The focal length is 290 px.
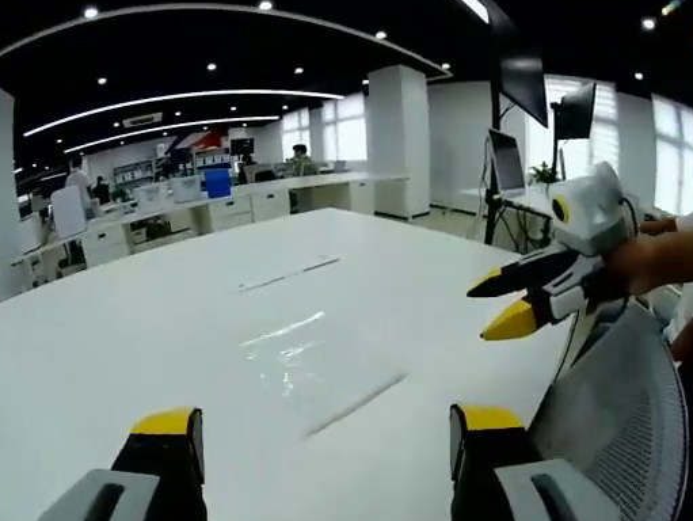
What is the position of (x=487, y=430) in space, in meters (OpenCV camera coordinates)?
(0.052, 0.059, 0.080)

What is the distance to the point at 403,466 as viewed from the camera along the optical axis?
0.755 feet

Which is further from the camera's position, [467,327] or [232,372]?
[467,327]

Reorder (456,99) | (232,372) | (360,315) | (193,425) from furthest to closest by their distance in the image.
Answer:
(456,99) → (360,315) → (232,372) → (193,425)

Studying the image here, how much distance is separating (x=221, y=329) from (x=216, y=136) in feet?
22.560

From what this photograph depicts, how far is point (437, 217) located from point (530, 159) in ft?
6.446

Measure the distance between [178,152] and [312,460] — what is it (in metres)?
6.746

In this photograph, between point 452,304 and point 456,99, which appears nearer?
point 452,304

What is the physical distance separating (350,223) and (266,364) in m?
0.855

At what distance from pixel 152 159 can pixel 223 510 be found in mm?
7095

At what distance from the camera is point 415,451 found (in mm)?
247

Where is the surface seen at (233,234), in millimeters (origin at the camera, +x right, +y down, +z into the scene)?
(-446, -109, 1083)

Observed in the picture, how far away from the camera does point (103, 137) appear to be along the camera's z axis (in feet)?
13.332

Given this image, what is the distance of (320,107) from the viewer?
6.061 m

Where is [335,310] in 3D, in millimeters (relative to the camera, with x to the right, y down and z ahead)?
(-20, 92, 531)

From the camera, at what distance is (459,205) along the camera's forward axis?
4886 millimetres

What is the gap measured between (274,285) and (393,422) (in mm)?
430

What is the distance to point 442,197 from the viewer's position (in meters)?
5.088

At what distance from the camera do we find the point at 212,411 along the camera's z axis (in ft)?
0.951

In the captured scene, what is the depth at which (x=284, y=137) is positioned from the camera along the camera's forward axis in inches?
249.34

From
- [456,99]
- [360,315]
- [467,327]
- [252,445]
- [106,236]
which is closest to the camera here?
[252,445]

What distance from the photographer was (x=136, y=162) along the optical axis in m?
5.011

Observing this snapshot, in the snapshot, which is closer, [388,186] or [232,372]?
[232,372]
